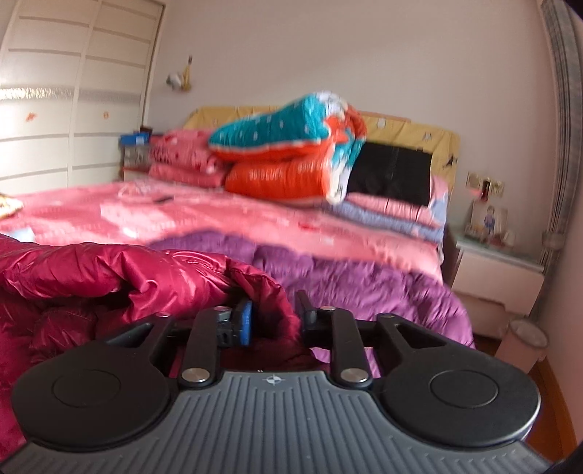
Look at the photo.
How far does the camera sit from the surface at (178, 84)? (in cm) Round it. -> About 189 cm.
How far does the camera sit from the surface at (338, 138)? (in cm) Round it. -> About 107 cm.
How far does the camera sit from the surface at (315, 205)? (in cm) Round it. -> About 115 cm.
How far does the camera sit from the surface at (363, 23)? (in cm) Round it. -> About 126 cm.
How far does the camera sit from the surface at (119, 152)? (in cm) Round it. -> About 215 cm.
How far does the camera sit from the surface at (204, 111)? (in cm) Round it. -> About 188 cm.
